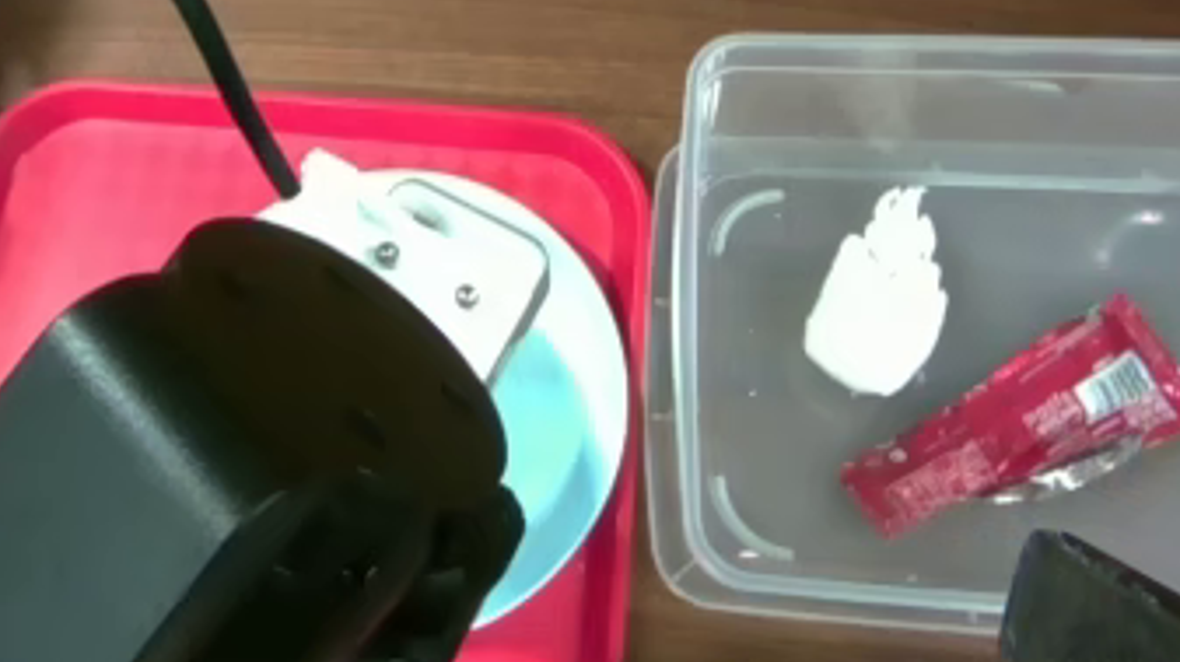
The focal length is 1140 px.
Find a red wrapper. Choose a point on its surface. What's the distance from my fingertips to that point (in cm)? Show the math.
Where the fingertips would meet: pixel (456, 581), depth ≈ 9.5 cm
Red wrapper: pixel (1094, 390), depth ≈ 41.6 cm
Forward = object depth - fingertip depth = 41.6 - 9.5 = 32.1 cm
Right of the fingertips ≈ 23.4 cm
Down from the fingertips ≈ 4.9 cm
Total distance = sqrt(forward^2 + right^2 + down^2) = sqrt(32.1^2 + 23.4^2 + 4.9^2) = 40.0 cm
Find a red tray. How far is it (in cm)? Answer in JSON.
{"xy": [106, 162], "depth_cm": 51.5}
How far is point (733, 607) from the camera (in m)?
0.412
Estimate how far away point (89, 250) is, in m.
0.498
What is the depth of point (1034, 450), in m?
0.409
